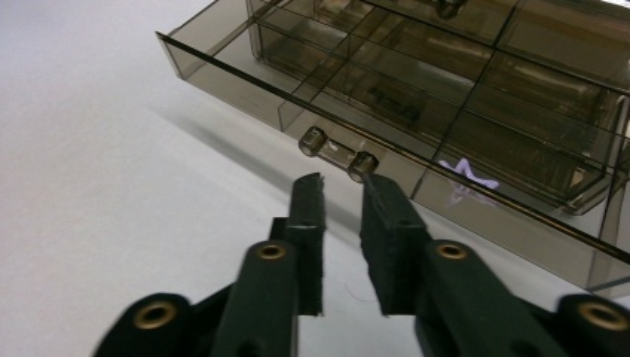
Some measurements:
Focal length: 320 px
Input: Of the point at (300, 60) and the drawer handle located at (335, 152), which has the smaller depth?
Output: Should be the drawer handle located at (335, 152).
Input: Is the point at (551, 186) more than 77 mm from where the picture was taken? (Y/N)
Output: Y
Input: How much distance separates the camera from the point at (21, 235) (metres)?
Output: 0.167 m or so.
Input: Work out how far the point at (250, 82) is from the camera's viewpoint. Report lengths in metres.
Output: About 0.147 m from the camera.
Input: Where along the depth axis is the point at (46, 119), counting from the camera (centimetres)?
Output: Depth: 21.3 cm.
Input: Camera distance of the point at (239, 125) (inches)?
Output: Roughly 8.4 in from the viewpoint.
